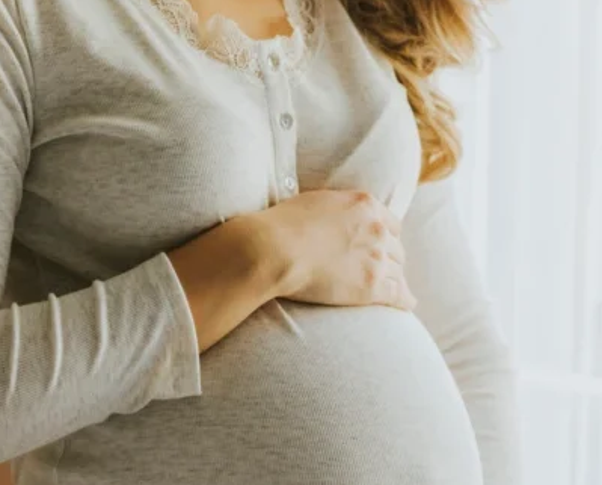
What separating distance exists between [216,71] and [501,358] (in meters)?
0.45

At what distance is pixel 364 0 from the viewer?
121 centimetres

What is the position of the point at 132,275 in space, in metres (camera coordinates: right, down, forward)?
(-0.13, 0.03, 0.86)

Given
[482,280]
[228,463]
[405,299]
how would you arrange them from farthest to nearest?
[482,280] → [405,299] → [228,463]

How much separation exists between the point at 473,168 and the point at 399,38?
27 centimetres

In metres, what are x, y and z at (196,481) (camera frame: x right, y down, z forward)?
(-0.08, 0.19, 0.88)

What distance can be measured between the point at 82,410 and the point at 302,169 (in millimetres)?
311

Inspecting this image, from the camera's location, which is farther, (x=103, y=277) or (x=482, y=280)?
(x=482, y=280)

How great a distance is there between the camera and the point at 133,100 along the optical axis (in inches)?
34.7

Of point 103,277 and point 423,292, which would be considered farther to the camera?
point 423,292

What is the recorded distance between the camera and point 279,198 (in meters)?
0.98

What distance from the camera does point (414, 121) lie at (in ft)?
3.62

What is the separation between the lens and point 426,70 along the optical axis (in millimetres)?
1222

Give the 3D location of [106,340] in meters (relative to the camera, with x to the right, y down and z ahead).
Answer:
(-0.14, 0.07, 0.83)

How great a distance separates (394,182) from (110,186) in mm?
301

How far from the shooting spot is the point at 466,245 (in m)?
1.22

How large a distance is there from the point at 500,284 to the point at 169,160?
61 cm

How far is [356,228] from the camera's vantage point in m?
0.97

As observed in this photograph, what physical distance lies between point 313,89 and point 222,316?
25 centimetres

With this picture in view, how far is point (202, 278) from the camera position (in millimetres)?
867

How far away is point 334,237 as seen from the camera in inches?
36.9

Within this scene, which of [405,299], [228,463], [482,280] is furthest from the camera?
[482,280]

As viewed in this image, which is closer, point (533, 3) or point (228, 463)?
point (228, 463)
